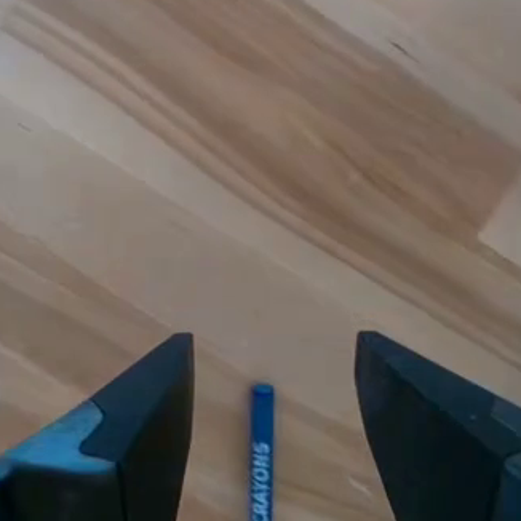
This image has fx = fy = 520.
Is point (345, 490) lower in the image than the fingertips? yes
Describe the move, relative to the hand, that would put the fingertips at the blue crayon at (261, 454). left 0.0 centimeters, down 7.7 centimeters, forward 5.9 centimeters
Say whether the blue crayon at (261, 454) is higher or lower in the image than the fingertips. lower
